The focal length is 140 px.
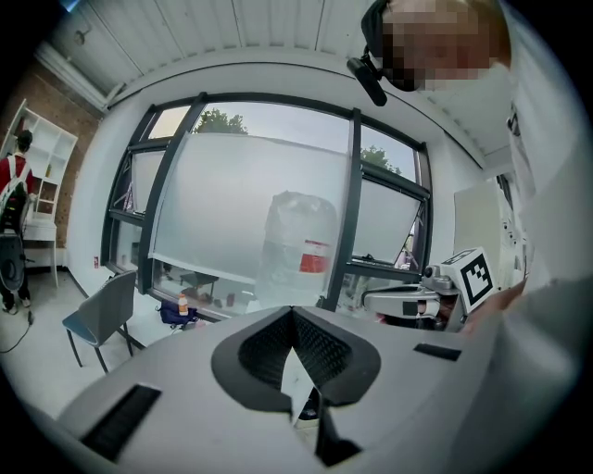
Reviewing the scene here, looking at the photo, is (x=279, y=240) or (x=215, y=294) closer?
(x=279, y=240)

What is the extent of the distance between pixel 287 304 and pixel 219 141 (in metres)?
1.422

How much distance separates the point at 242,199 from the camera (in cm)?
104.6

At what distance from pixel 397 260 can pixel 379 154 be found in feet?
3.652

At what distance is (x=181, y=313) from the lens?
0.825 m

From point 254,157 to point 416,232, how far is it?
5.670 feet

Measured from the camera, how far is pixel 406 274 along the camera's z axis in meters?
1.043

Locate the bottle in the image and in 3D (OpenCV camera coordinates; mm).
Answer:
[301,251], at (24, 44, 418)

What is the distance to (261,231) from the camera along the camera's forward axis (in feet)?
3.444

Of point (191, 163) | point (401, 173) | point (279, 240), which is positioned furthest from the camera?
point (401, 173)

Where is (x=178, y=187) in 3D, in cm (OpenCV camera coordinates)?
(-104.4, -45.0, 101.8)

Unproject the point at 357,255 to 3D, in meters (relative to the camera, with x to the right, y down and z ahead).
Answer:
(0.581, 0.175, 1.207)

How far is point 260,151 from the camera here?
1.059 meters

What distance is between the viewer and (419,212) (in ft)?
3.827

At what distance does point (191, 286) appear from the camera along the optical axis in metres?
1.039

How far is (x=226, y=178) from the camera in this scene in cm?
104.2

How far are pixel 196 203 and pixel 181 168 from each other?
16.61 inches

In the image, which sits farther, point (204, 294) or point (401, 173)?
point (401, 173)
